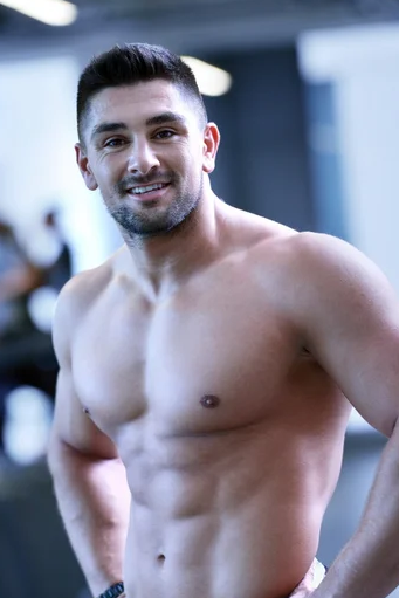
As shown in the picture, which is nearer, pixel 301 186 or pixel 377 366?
pixel 377 366

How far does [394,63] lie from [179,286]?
8438mm

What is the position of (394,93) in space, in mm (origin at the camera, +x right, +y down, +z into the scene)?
(1607, -1694, 10106)

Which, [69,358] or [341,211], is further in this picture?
[341,211]

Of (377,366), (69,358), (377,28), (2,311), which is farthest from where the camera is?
(377,28)

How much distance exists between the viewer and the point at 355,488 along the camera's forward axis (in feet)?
21.8

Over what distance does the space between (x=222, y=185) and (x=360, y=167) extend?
47.3 inches

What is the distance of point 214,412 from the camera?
5.91 ft

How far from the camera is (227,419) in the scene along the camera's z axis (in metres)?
1.80

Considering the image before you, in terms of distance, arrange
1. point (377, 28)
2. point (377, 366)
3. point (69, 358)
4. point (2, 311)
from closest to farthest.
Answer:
point (377, 366) < point (69, 358) < point (2, 311) < point (377, 28)

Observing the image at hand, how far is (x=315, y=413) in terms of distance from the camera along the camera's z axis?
183cm

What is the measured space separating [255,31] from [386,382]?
852 centimetres

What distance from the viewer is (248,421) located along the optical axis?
1802 millimetres

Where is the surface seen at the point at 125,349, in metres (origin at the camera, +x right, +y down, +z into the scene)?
(-0.12, 0.08, 1.97)

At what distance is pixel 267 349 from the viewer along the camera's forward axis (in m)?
1.77

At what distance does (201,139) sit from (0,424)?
5850mm

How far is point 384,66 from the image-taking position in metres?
10.0

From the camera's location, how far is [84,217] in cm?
1025

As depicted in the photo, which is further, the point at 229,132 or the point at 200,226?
the point at 229,132

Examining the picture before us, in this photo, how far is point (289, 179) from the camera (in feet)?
34.6

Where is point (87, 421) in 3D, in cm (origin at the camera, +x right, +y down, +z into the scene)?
(-20, 22, 216)

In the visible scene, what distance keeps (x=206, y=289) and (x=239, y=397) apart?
0.19 m

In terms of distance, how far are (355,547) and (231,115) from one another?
9054 millimetres
